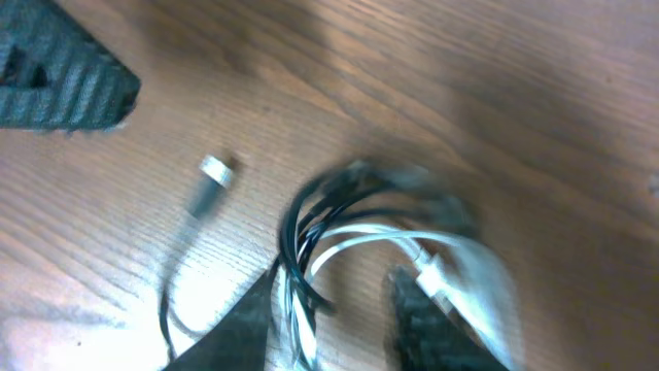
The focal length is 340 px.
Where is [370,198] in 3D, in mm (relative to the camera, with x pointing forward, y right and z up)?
(225, 29, -10)

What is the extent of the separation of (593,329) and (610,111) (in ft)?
0.483

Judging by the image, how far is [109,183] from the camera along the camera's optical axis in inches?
9.00

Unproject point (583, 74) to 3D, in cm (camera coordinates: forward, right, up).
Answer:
(23.6, 18.3, 7.8)

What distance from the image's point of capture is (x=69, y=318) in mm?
216

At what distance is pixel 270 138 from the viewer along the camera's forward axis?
9.12 inches

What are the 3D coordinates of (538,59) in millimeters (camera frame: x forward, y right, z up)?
(238, 152, 90)

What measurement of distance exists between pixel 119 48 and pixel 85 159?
0.084 metres

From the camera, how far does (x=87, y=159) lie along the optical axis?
231mm

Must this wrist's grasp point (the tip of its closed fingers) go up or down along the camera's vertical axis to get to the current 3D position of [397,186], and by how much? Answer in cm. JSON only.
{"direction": "up", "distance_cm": 3.4}

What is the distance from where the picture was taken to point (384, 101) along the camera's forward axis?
0.769 ft

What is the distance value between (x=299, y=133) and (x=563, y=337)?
0.710ft

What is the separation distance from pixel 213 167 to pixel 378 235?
0.121m

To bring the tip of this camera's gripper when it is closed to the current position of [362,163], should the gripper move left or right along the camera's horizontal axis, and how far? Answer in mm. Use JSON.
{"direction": "right", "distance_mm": 25}

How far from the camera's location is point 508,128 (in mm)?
230

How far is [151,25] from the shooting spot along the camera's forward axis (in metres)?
0.245

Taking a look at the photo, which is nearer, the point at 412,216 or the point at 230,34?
the point at 412,216

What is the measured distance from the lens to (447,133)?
231mm

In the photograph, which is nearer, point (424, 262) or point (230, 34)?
point (424, 262)

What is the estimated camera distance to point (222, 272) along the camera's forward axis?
21.9 centimetres

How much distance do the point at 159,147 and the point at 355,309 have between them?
0.567 ft

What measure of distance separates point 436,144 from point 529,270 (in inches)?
4.02

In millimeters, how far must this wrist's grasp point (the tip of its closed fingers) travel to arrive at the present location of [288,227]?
130

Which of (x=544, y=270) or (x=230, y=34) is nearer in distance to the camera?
(x=544, y=270)

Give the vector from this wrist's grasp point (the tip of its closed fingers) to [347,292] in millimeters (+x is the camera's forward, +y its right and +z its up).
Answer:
(121, 14, -35)
